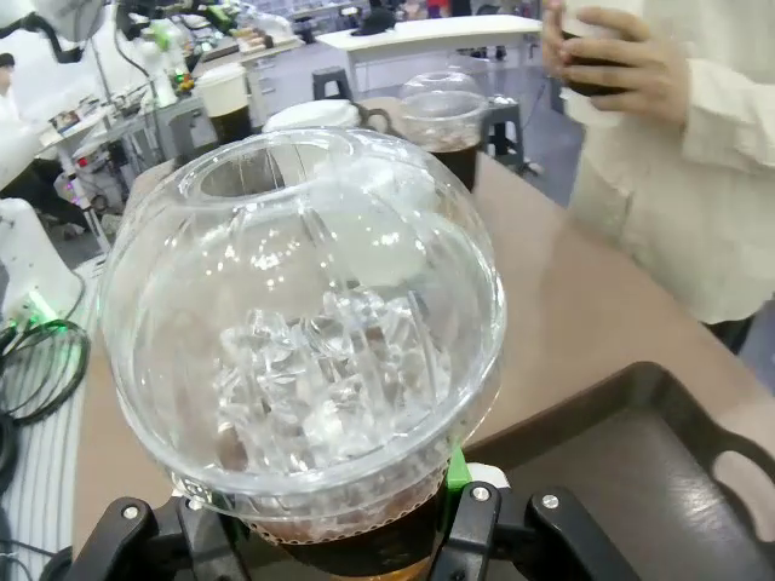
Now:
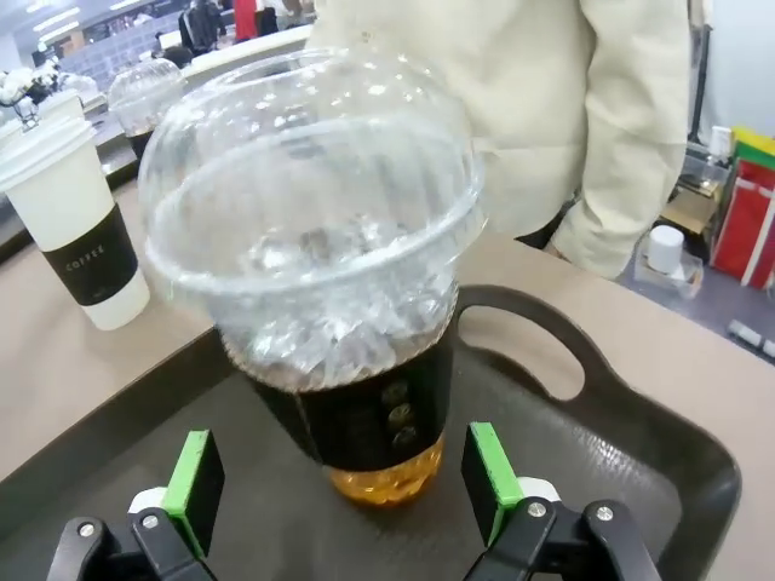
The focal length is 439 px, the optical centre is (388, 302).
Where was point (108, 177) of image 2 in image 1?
hidden
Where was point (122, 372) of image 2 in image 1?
hidden
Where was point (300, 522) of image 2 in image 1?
out of view
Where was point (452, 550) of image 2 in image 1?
out of view
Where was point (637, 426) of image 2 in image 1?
out of view
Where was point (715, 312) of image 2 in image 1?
out of view
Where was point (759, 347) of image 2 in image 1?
out of view
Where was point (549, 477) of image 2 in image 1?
out of view
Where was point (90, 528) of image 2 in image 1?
on the gripper
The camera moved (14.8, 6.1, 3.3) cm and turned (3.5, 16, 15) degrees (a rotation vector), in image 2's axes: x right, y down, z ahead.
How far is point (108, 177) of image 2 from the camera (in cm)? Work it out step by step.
Match in image 1: hidden, so can't triangulate
Depth ≈ 57.0 cm
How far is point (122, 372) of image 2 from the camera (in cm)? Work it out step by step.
Match in image 1: hidden, so can't triangulate
Depth ≈ 28.1 cm
